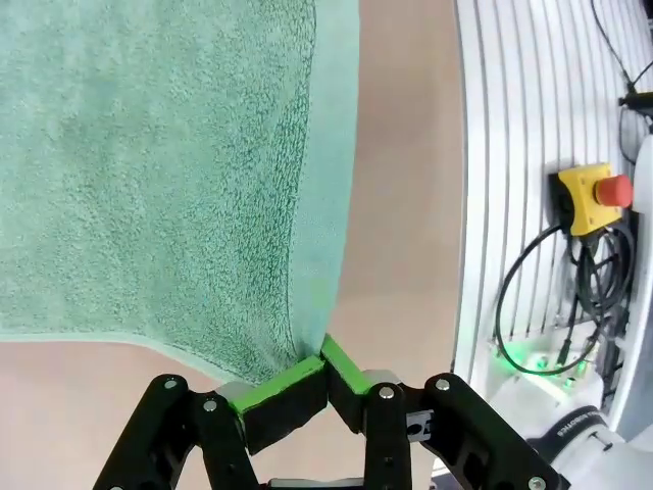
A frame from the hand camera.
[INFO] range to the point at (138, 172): 19 centimeters
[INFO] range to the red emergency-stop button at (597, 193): 35 centimeters
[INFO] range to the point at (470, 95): 37 centimeters
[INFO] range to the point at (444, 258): 25 centimeters
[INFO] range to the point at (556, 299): 45 centimeters
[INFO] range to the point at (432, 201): 24 centimeters
